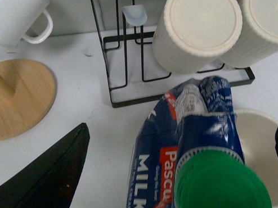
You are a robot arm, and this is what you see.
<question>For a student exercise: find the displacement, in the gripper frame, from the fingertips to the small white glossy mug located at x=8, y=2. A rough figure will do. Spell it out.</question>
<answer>Left: fifteen centimetres, up: three centimetres and forward: fourteen centimetres</answer>
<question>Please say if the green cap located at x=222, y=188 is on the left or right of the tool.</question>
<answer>Right</answer>
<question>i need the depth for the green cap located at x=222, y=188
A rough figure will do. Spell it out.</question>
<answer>Seven centimetres</answer>
